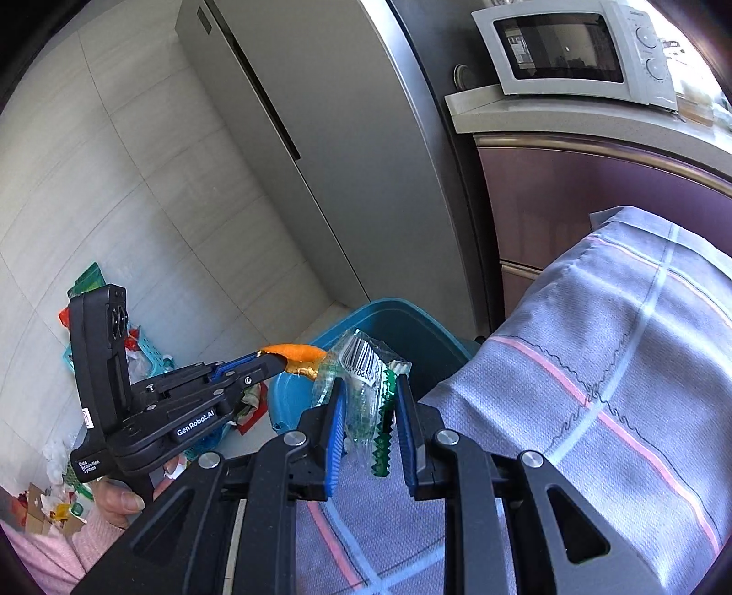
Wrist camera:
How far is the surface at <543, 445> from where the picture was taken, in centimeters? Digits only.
11.6

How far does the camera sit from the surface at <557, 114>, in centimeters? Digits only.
29.2

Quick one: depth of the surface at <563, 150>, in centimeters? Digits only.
33.3

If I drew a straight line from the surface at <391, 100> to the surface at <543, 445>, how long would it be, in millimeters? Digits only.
561

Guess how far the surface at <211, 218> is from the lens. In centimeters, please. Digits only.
104.4

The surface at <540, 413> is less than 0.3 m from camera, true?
yes

